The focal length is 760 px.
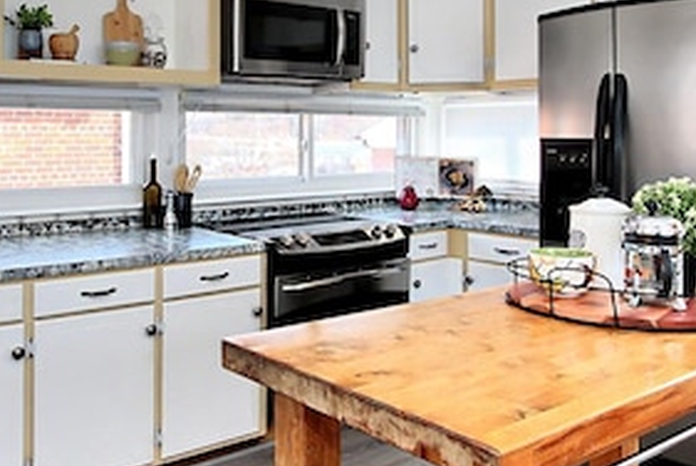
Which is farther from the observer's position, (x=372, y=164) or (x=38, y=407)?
(x=372, y=164)

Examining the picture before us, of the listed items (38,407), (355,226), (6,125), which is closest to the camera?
(38,407)

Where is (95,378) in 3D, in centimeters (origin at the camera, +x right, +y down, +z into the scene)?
(-89, 50, 258)

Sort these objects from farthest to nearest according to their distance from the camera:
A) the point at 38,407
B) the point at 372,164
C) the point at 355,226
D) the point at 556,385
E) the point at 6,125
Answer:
the point at 372,164, the point at 355,226, the point at 6,125, the point at 38,407, the point at 556,385

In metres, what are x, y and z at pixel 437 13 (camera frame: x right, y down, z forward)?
(0.44, -1.14, 3.95)

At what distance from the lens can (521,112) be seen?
421 cm

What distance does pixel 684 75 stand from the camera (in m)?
2.85

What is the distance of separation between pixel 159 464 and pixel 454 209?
218 centimetres

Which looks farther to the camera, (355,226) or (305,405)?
(355,226)

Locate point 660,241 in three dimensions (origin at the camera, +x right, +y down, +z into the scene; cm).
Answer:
(65, 1, 175)

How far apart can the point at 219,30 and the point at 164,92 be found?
416mm

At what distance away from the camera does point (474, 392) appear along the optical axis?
127 centimetres

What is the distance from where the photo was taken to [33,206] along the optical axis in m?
3.03

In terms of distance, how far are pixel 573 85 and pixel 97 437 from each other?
226 cm

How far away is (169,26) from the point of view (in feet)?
11.1

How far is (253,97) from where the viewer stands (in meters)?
3.73

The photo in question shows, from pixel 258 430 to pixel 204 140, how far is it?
1.37 m

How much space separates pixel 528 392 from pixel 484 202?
3.10 meters

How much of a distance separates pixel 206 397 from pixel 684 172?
6.31 ft

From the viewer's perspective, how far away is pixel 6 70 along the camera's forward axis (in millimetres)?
2542

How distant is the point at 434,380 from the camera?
4.34 ft

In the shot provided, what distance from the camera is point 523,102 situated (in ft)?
13.7

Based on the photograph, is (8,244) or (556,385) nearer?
(556,385)
